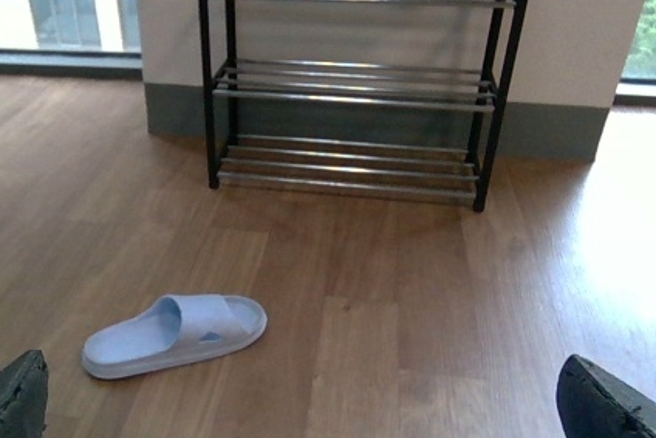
1. Suppose the floor slipper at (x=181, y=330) and a cup placed at the exact middle of the image trade positions. Which way does the cup travel, left or right? Return JSON.
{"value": "left"}
2. Which side, right or left, should the arm veer to deliberately nudge the floor slipper? Return JSON.
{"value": "left"}
